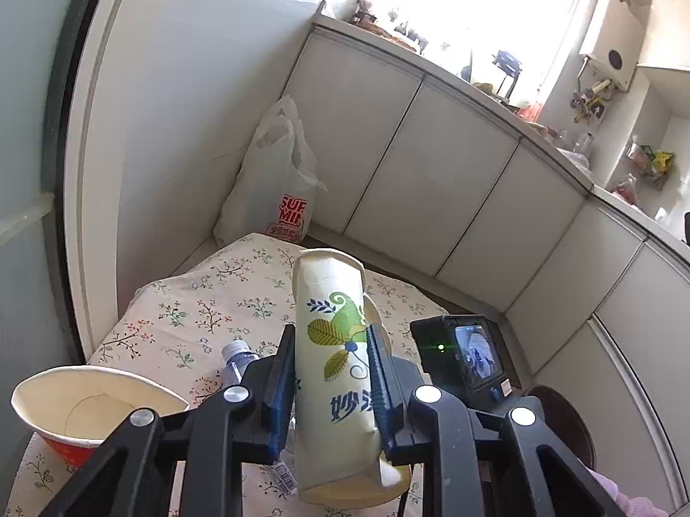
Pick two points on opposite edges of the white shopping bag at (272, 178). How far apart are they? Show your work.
True size ≈ 24.3 cm
Opposite edges: (241, 165), (313, 196)
Size in pixels = √((313 − 241)² + (196 − 165)²) = 78 px
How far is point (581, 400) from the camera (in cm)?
66.7
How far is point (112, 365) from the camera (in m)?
0.27
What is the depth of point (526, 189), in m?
1.00
